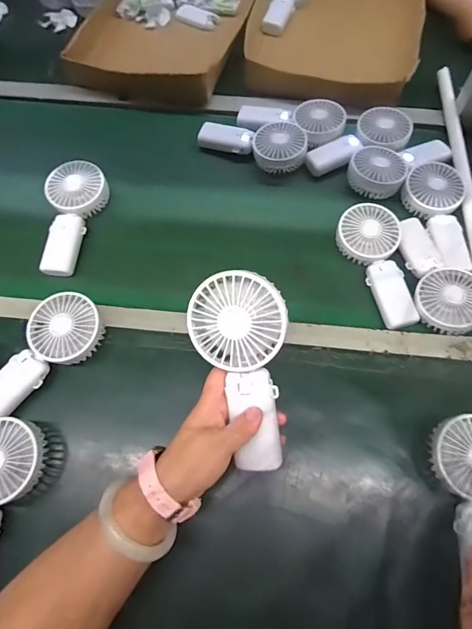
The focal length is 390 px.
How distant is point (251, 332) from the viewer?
338 mm

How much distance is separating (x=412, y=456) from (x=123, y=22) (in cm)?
94.5

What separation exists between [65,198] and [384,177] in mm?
484

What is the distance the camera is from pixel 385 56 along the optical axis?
652 millimetres

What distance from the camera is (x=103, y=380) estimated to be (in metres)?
0.518

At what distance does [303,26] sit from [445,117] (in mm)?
331

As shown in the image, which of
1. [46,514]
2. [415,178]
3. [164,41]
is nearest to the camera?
[46,514]

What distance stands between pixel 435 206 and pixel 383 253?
125 mm

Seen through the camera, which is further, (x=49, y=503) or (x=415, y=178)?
(x=415, y=178)

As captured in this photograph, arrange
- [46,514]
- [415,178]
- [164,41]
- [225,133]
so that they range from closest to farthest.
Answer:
[46,514] < [415,178] < [225,133] < [164,41]

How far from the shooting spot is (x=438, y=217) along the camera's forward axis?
22.29 inches

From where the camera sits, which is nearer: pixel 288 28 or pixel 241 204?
pixel 241 204

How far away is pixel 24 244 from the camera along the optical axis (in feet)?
2.038

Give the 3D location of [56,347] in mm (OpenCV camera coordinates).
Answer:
(-217, 38, 483)

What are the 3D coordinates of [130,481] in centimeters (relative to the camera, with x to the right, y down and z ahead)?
(-9.5, 14.9, 36.4)

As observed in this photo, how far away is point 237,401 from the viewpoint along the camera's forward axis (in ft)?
1.182

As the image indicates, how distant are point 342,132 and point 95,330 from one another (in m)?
0.492

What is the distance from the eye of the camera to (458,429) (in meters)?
0.431

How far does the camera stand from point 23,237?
2.044 feet

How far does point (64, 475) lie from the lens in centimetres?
50.1

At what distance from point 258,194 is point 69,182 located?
295 millimetres

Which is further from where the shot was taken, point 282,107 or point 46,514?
point 282,107

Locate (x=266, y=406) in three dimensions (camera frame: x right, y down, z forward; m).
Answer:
(0.028, 0.082, 0.358)
